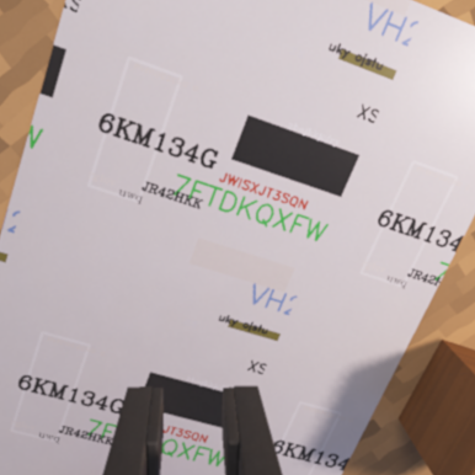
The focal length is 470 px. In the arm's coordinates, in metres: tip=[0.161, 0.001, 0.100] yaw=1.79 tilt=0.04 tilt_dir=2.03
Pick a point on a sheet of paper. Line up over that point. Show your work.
Sheet of paper: pixel (224, 208)
Where the gripper would land: (184, 234)
Error right in the image ≈ 0.019 m
Error up in the image ≈ 0.012 m
Image right, in the arm's axes = (cos(yaw), sin(yaw)) = (cos(1.79), sin(1.79)) = (-0.217, 0.976)
Image up, in the arm's axes = (-sin(yaw), cos(yaw)) = (-0.976, -0.217)
Move = error right × image right + error up × image up = 0.019 × (-0.217, 0.976) + 0.012 × (-0.976, -0.217) = (-0.016, 0.016) m
New position = tip + move = (0.161, 0.001) + (-0.016, 0.016) = (0.145, 0.017) m
Length of the move = √((-0.016)² + 0.016²) = 0.023 m
Already lined up (within 0.02 m)? 0.023 ≥ 0.02, so no
